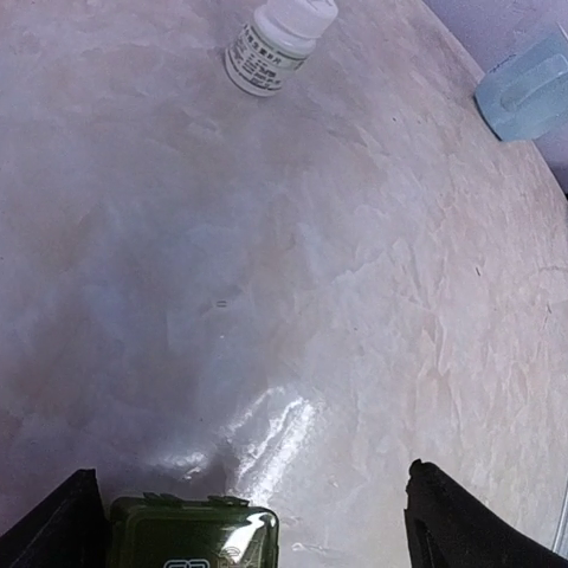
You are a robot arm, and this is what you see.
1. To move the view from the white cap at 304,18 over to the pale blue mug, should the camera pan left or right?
right
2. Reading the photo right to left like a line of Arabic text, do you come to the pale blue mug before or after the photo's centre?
before
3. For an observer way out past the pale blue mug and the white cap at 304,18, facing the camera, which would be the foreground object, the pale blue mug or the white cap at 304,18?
the pale blue mug
